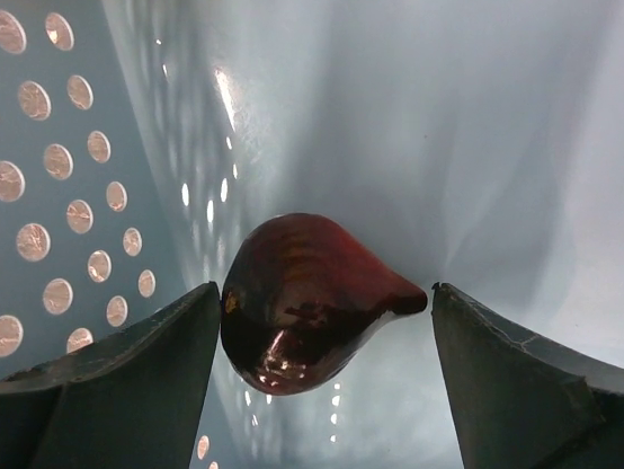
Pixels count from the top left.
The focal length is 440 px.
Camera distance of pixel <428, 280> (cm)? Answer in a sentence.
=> In camera coordinates, pixel <428, 280> has a depth of 14.8cm.
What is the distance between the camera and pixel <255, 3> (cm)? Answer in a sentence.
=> Pixel <255, 3> is at a depth of 12.2cm.
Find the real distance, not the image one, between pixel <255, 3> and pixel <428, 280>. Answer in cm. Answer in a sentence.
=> The direct distance between pixel <255, 3> and pixel <428, 280> works out to 10.0cm.
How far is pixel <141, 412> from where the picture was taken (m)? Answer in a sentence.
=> Relative to the camera, pixel <141, 412> sits at a depth of 0.089m.
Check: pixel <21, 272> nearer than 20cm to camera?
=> Yes
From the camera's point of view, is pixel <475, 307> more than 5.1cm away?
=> Yes
